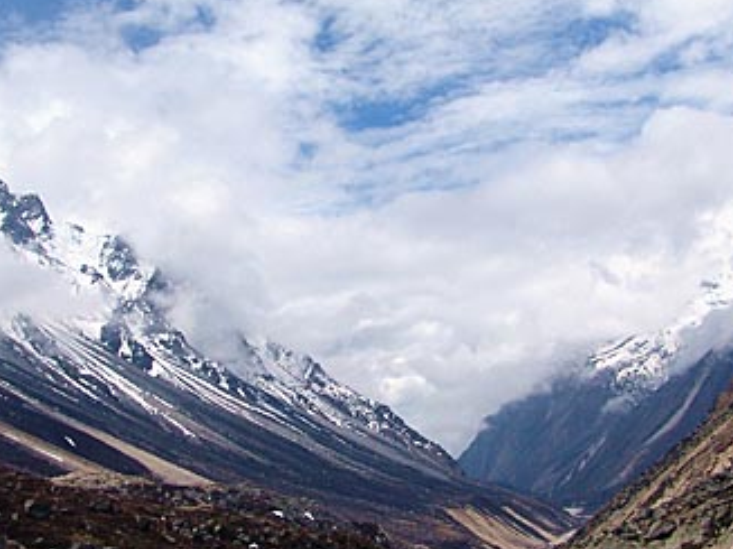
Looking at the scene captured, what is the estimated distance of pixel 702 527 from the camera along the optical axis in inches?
2548

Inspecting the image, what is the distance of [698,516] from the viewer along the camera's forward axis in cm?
7088

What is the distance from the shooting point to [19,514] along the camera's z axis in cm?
7389

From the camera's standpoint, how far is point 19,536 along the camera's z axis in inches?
2750

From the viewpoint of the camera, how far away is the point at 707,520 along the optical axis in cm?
6574
